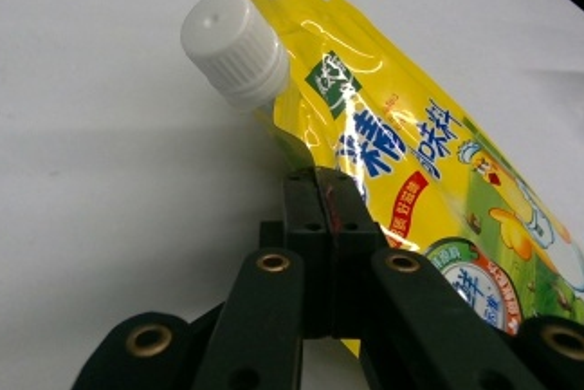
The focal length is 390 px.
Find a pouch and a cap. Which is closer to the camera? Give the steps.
Pouch: pixel (437, 168), depth ≈ 14.0 cm
Cap: pixel (233, 47), depth ≈ 9.8 cm
Comparison: 9.8 < 14.0
Closer: cap
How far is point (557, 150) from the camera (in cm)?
26.5
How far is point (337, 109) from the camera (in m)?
0.134
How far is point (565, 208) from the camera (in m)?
0.227
